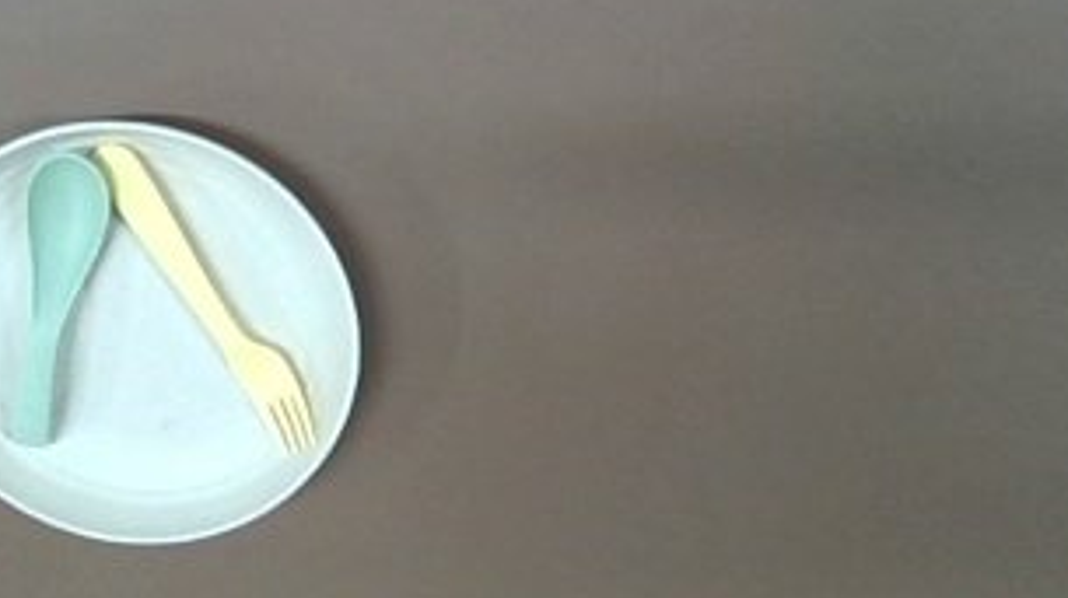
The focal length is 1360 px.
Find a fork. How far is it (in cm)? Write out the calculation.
Pixel: (264, 372)
Edge pixels: (102, 144), (312, 441)
Size in the image = sqrt((312 - 102)^2 + (441 - 144)^2) = 364 px
Real size: about 16.1 cm
Depth = focal length * real size / size in the image = 1360 * 16.1 / 364 = 60.2 cm
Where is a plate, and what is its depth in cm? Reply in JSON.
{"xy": [162, 456], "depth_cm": 62.4}
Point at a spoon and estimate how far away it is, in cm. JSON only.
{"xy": [68, 197], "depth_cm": 56.8}
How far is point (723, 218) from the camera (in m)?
0.582
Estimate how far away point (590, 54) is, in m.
0.562
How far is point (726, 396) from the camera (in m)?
0.608
